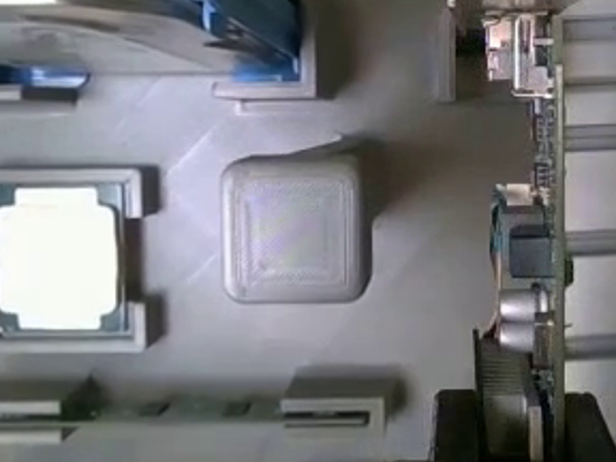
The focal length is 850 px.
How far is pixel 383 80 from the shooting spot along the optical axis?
0.299m

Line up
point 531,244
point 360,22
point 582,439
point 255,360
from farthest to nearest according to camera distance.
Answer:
point 255,360, point 360,22, point 531,244, point 582,439

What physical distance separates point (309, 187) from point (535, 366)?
56 mm

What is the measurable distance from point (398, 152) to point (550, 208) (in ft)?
0.491

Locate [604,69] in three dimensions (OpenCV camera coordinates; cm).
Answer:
(10.7, -5.8, 29.1)

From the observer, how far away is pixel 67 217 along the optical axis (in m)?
0.307

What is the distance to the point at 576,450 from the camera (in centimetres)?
13.3

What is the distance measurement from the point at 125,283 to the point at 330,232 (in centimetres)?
16.4

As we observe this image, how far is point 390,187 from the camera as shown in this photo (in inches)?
11.97

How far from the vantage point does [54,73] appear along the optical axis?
303mm

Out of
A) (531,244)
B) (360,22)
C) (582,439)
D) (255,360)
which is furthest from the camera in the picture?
(255,360)

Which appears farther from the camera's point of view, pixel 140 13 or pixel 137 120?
pixel 137 120

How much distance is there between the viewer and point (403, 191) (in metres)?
0.304

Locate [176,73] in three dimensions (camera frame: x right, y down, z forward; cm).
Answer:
(-4.6, -5.6, 30.8)

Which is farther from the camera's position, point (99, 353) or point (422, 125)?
point (99, 353)

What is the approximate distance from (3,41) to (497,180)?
16.4 centimetres

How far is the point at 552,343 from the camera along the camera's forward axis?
0.156 m

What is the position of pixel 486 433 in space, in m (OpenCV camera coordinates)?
(0.032, 0.036, 0.151)

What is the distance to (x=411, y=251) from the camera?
1.005ft

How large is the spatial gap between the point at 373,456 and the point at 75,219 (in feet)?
0.443

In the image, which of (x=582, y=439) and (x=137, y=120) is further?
(x=137, y=120)

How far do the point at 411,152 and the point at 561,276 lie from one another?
0.150 metres

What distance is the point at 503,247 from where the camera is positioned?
16.5 centimetres
